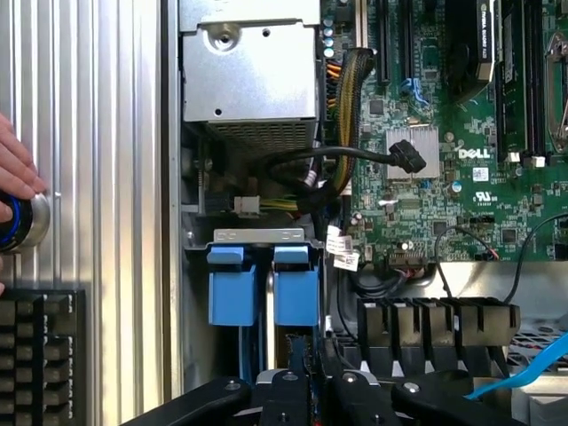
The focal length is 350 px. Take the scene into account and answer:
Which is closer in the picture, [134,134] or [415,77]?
[415,77]

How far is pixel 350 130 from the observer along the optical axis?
0.229m

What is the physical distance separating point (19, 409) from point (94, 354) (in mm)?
67

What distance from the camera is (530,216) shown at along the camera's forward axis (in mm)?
297

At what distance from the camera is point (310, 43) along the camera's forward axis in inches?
6.37

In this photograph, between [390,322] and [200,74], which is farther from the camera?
[390,322]

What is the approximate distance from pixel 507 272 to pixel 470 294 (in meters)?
0.038

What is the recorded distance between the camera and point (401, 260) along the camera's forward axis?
29.9 cm

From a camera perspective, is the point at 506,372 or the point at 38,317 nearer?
the point at 506,372

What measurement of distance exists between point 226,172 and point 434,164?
181 millimetres

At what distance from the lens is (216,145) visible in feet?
0.643

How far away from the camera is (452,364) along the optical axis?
0.222 metres

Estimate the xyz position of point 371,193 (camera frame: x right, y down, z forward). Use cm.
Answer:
(7.7, -2.0, 30.5)

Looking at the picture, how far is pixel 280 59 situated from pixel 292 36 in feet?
0.040

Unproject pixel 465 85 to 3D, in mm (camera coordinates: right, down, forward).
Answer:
(134, -96, 254)

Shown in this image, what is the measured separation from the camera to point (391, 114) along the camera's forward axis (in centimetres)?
30.5

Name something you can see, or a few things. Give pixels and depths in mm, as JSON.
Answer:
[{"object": "disk", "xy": [296, 296], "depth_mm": 170}]

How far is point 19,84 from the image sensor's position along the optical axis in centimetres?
34.8
